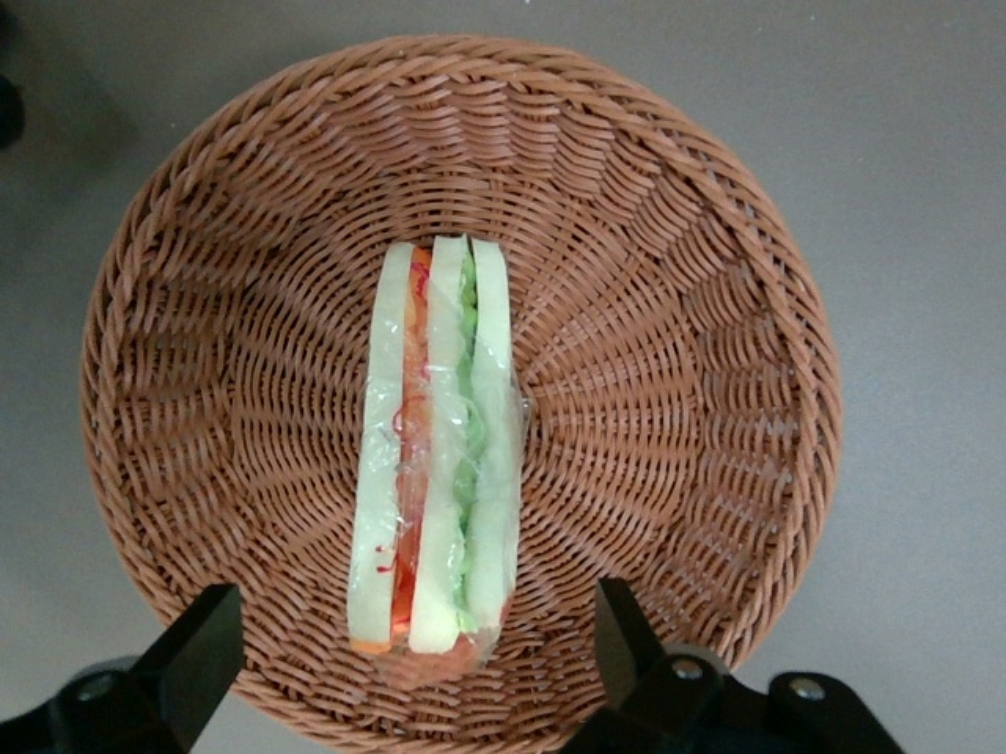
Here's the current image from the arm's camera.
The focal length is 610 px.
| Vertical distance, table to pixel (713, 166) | 0.057 m |
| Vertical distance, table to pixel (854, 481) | 0.000 m |
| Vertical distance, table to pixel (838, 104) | 0.000 m |
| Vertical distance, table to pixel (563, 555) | 0.018 m |
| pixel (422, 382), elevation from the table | 0.084 m |
